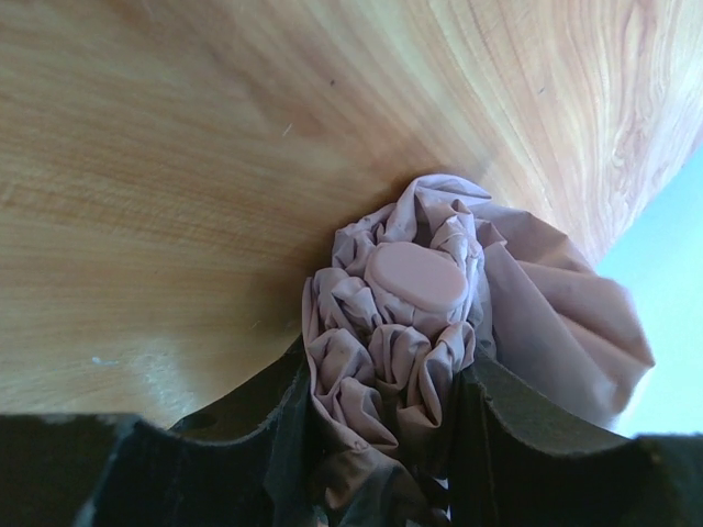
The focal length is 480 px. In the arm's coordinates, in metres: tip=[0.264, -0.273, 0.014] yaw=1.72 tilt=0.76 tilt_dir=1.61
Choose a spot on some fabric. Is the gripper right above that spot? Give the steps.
Fabric: at (545, 317)
Going straight down, the gripper lands at: (355, 294)
Gap right in the image ≈ 0.025 m
Gap up in the image ≈ 0.023 m (measured in the arm's xy plane; from this camera angle, the point appears below the landing spot)
Image right, in the arm's axes = (cos(yaw), sin(yaw)) = (cos(1.72), sin(1.72)) = (-0.149, 0.989)
Image up, in the arm's axes = (-sin(yaw), cos(yaw)) = (-0.989, -0.149)
Move = gap right × image right + gap up × image up = 0.025 × (-0.149, 0.989) + 0.023 × (-0.989, -0.149) = (-0.026, 0.021) m
Target = tip + move = (0.264, -0.273) + (-0.026, 0.021) = (0.238, -0.252) m
Length of the move = √((-0.026)² + 0.021²) = 0.033 m
Lined up (within 0.02 m)? 0.033 ≥ 0.02, so no
